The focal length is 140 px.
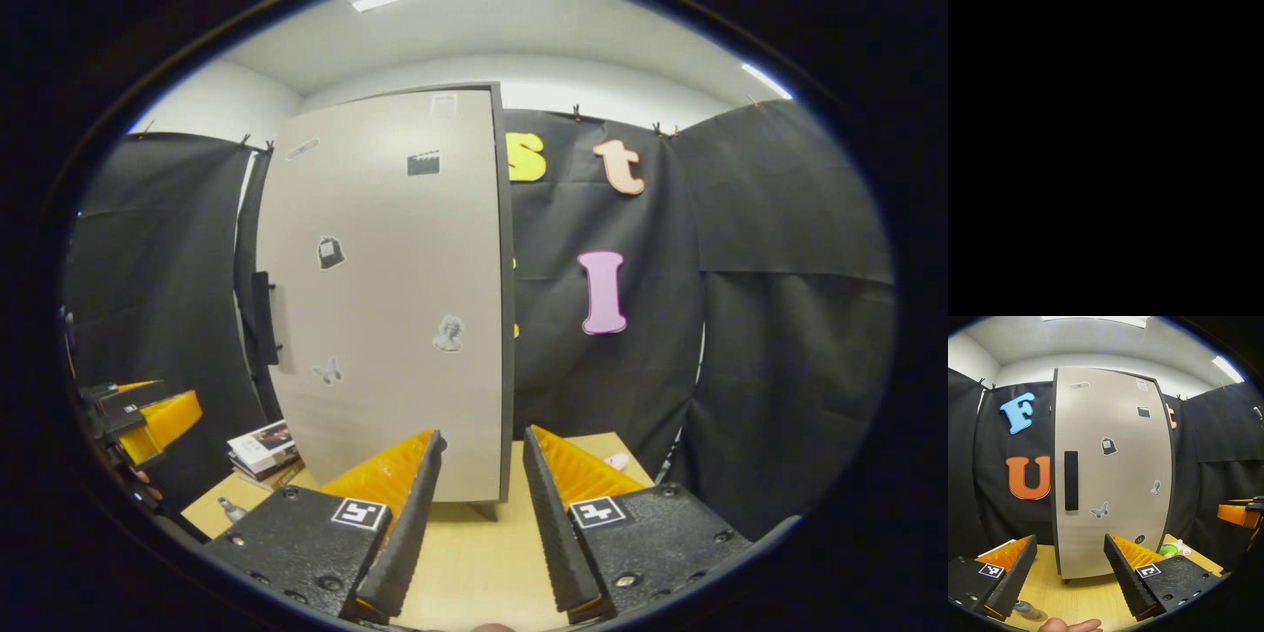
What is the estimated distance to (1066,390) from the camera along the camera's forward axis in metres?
0.30

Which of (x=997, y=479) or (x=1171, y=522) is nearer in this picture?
(x=997, y=479)

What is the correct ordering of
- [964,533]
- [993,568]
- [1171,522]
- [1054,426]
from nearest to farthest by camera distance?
[993,568] → [1054,426] → [964,533] → [1171,522]

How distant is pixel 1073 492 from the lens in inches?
12.57

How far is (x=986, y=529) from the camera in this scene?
0.64 m

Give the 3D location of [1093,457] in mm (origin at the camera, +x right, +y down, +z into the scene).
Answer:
(-29, -45, 329)

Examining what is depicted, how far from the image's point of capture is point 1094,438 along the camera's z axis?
327 millimetres

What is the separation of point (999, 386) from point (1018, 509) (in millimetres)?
1135

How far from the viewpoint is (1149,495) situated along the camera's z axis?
38.7 centimetres

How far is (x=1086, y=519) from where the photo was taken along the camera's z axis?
1.096ft

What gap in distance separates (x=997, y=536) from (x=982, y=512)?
235 millimetres

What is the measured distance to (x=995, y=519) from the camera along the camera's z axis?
2.225ft

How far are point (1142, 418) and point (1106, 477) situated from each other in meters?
0.22

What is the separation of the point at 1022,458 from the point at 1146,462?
727mm

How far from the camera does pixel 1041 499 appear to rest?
30.22 inches

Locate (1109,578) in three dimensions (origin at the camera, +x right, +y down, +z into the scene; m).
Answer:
(0.055, 0.542, 0.480)

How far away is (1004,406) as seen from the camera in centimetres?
69.9

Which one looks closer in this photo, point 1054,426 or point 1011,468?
point 1054,426

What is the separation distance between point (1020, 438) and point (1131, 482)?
76.6 cm

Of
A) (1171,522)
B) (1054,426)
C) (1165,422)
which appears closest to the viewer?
(1054,426)

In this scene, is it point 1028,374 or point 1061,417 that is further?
point 1028,374

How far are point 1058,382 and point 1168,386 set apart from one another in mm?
1384

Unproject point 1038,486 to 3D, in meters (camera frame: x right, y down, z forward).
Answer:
(-0.400, 0.090, 0.767)
